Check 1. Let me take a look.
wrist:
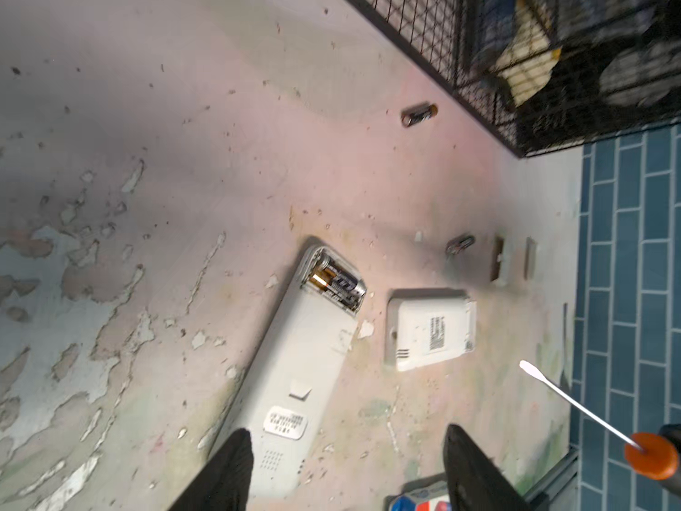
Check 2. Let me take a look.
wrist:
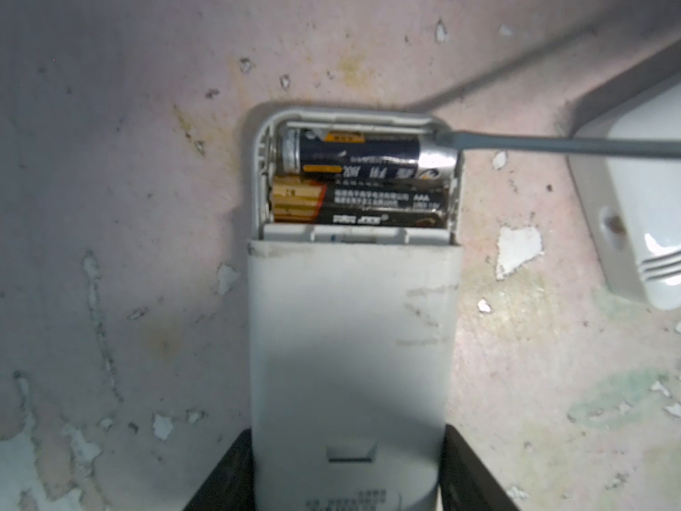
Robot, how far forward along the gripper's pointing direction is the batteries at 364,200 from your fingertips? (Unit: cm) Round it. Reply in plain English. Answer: 1 centimetre along the approach axis.
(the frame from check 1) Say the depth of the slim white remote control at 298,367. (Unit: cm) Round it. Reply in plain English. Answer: I'd estimate 18 centimetres.
